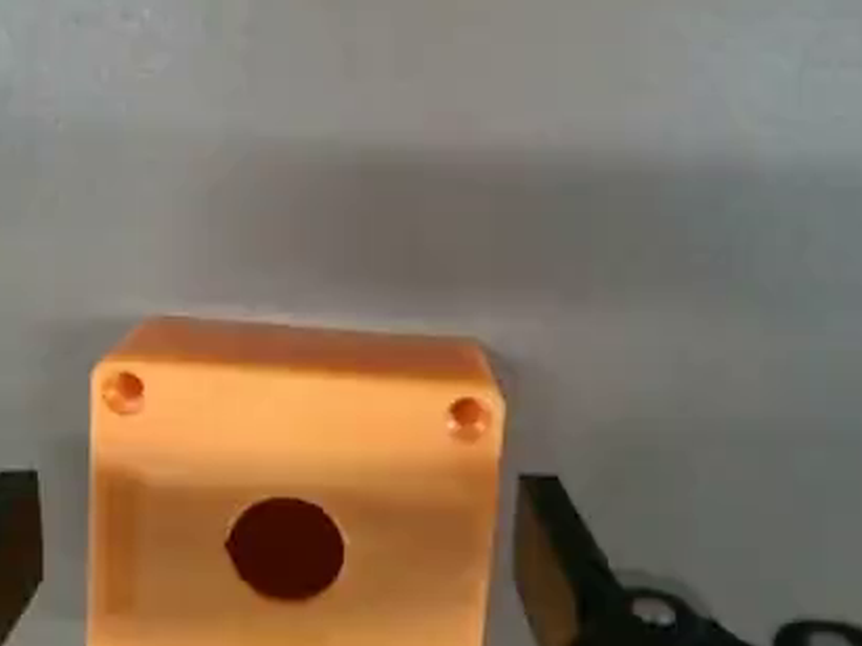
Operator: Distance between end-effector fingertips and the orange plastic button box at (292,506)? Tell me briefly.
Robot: approx 0.4 centimeters
